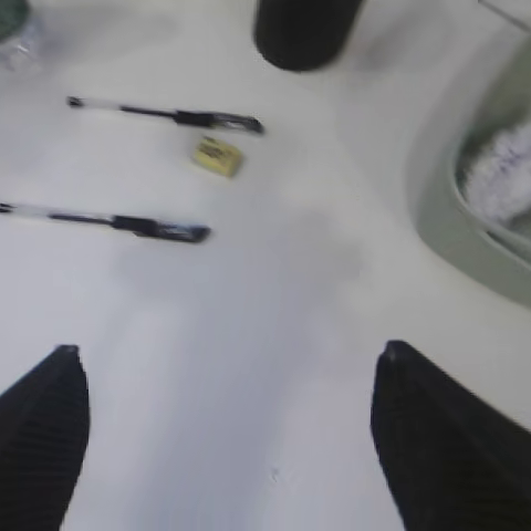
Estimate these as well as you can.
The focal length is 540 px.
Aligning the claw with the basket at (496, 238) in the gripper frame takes 155mm right and 51mm down.
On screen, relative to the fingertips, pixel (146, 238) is higher.
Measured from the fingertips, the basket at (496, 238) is 241mm away.
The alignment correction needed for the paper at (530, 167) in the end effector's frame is 206mm right and 30mm down.
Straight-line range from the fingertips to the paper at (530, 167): 323mm.
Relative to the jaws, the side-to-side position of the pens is 86mm left.
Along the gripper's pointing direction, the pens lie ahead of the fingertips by 269mm.
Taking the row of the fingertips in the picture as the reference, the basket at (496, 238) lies above it.
